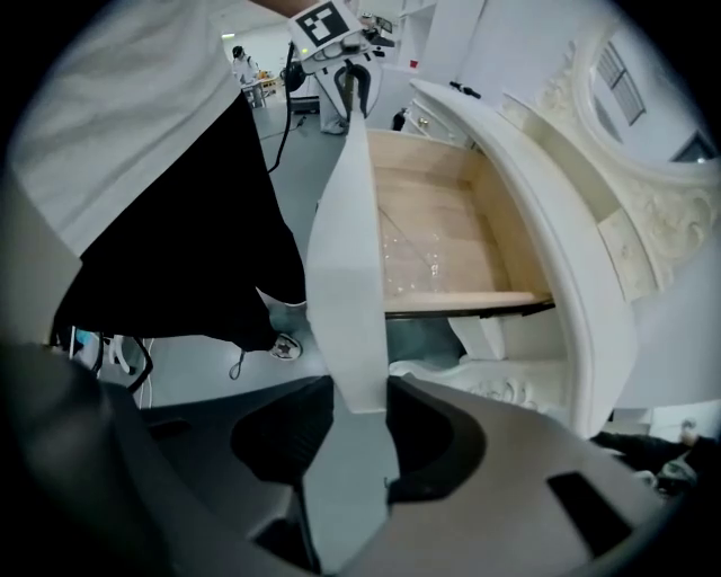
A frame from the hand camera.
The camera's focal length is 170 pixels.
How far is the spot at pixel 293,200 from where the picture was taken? 105.3 cm
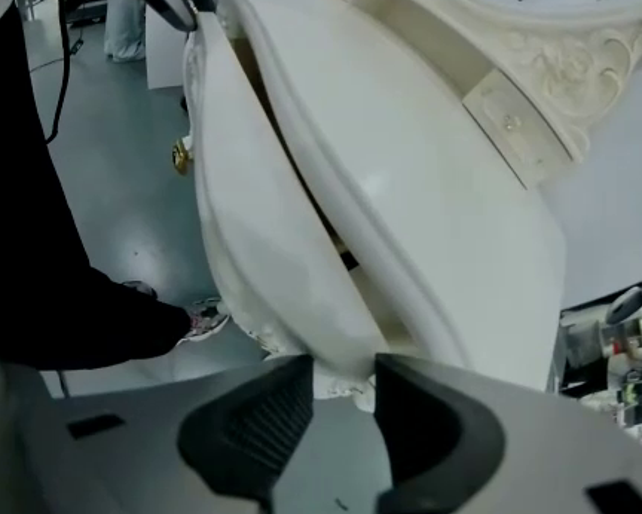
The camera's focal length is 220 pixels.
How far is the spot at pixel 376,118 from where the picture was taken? 12.4 cm
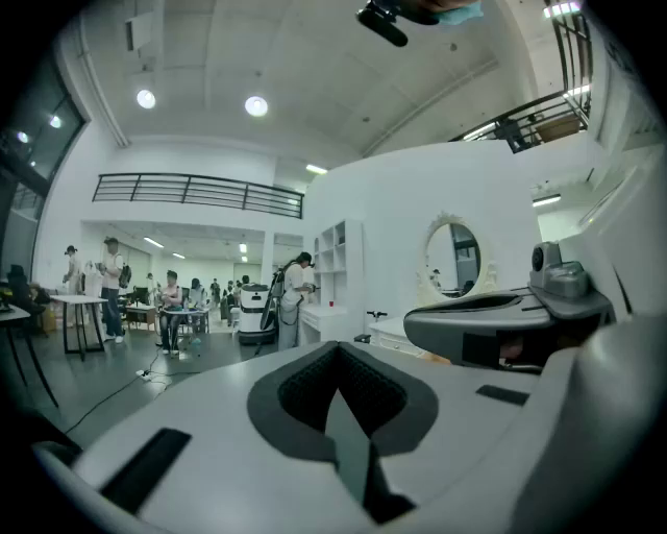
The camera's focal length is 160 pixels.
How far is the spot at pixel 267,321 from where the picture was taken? 202.6 cm
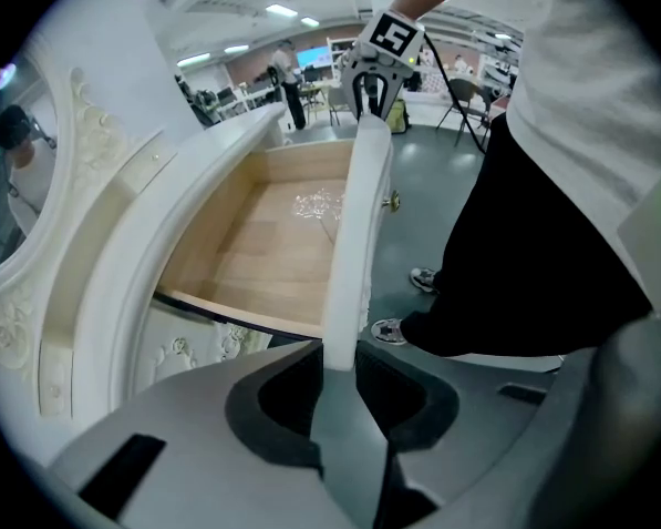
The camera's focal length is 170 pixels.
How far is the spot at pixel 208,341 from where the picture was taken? 22.8 cm
